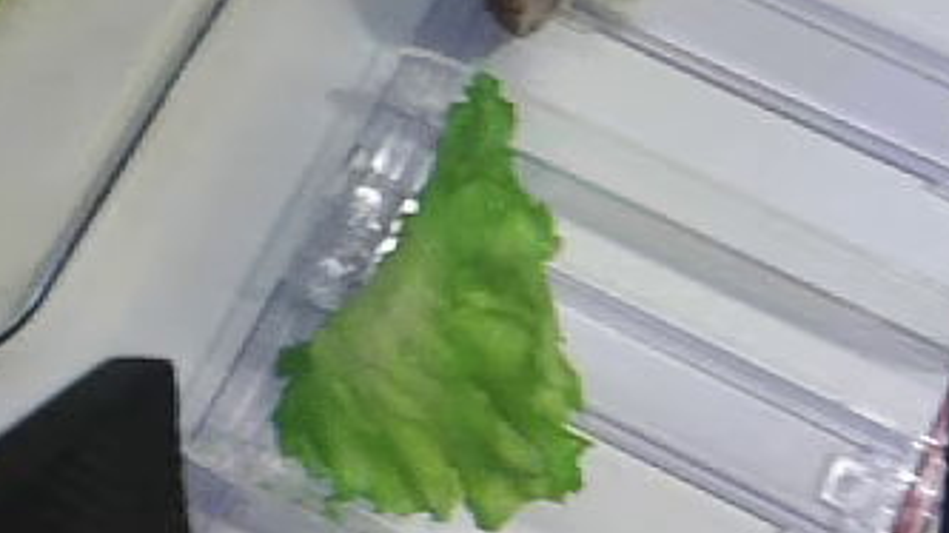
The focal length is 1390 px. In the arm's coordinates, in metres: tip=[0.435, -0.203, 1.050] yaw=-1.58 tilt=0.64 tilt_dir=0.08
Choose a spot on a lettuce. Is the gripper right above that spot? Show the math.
Lettuce: pixel (440, 337)
Spot straight below the gripper: (634, 495)
Error right in the image ~ -0.041 m
Error up in the image ~ 0.032 m
Image right, in the arm's axes = (cos(yaw), sin(yaw)) = (cos(-1.58), sin(-1.58)) = (-0.009, -1.000)
Image up, in the arm's axes = (-sin(yaw), cos(yaw)) = (1.000, -0.009)
Move = error right * image right + error up * image up = -0.041 * (-0.009, -1.000) + 0.032 * (1.000, -0.009) = (0.032, 0.041) m
Target = tip + move = (0.435, -0.203) + (0.032, 0.041) = (0.467, -0.162) m
Length of the move = sqrt(0.032**2 + 0.041**2) = 0.052 m
Lined up (within 0.02 m)? 0.052 >= 0.02, so no
